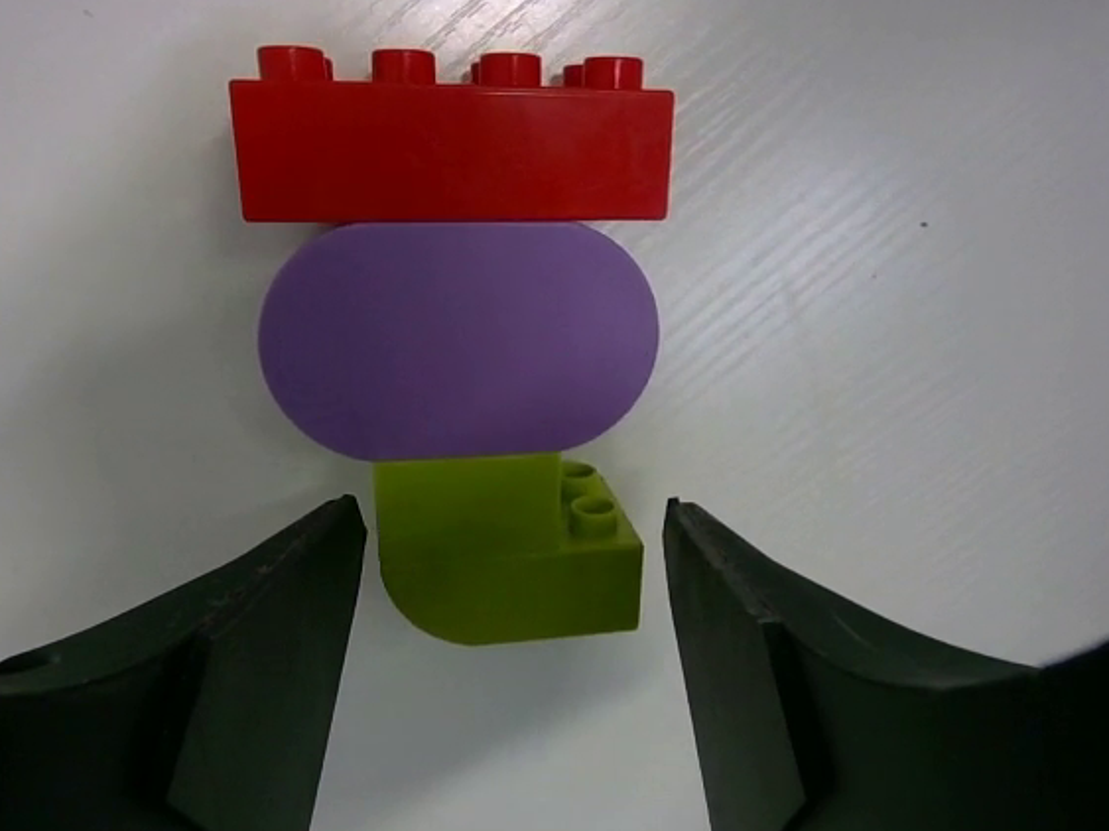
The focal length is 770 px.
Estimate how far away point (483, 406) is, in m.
0.123
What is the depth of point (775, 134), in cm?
14.8
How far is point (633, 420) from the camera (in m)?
0.164
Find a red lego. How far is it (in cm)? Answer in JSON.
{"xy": [391, 148], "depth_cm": 10.9}
